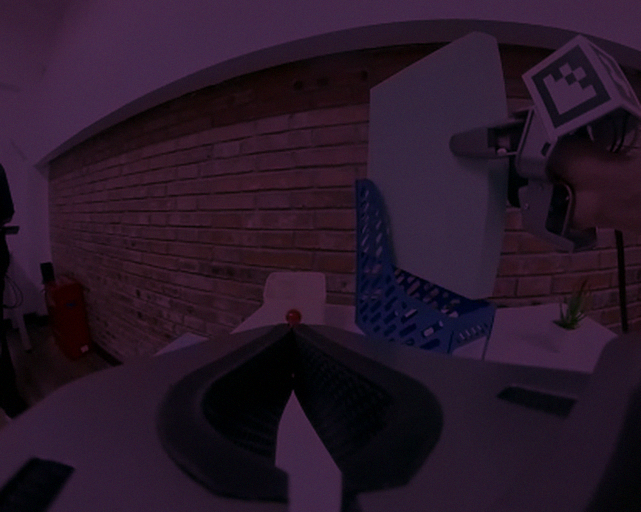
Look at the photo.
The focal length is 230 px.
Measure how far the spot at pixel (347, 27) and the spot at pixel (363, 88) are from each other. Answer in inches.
From the spot at pixel (347, 27) to the spot at pixel (363, 88) it is 6.8 in.
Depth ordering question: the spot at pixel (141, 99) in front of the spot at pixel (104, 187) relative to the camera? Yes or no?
yes
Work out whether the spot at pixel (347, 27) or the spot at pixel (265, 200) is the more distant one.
Out of the spot at pixel (347, 27) and the spot at pixel (265, 200), the one further from the camera is the spot at pixel (265, 200).
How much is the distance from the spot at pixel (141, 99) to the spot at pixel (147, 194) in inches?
The distance separating the spot at pixel (141, 99) and the spot at pixel (147, 194) is roughly 15.3 in.
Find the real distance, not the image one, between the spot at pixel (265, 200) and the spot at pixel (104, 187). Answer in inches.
The straight-line distance between the spot at pixel (265, 200) and the spot at pixel (104, 187) is 39.2 in.
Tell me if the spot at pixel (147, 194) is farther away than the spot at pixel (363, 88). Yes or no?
yes
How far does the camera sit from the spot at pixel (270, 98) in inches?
Looking through the camera, the spot at pixel (270, 98) is about 23.6 in away.
